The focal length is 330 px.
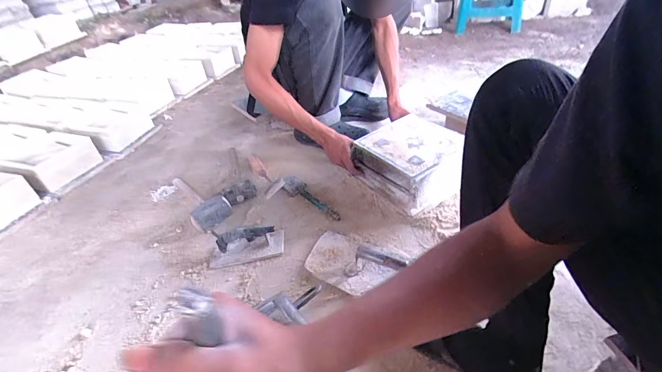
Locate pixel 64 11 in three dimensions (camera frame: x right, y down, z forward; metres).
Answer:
(-1.393, -0.913, 1.740)

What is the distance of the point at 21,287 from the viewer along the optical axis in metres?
0.781

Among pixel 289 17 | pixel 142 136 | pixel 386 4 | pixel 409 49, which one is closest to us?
pixel 289 17

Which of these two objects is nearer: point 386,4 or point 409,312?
point 409,312

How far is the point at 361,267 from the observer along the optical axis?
72.6 centimetres

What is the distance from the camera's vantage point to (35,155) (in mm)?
1074

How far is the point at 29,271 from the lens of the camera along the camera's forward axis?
2.696 ft

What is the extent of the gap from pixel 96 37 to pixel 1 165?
1102 mm

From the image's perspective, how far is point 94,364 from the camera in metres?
0.626

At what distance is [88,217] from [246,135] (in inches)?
21.16

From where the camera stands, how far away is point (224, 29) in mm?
2117

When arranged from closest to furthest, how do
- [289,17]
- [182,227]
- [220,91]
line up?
[289,17] < [182,227] < [220,91]

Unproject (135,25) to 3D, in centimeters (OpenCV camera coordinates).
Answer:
(-115.4, -94.5, 196.4)

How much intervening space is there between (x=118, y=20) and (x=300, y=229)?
6.142 ft

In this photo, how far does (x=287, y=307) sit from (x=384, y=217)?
390 millimetres

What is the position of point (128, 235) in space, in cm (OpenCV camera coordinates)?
(-54.6, 13.4, 89.7)

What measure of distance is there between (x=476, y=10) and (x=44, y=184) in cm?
266.6

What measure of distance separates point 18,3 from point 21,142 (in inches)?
40.80

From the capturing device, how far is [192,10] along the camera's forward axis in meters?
2.208

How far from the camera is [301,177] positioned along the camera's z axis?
98.8cm

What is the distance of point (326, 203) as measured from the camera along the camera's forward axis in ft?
2.948

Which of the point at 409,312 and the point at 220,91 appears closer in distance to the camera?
the point at 409,312

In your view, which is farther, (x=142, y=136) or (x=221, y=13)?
(x=221, y=13)
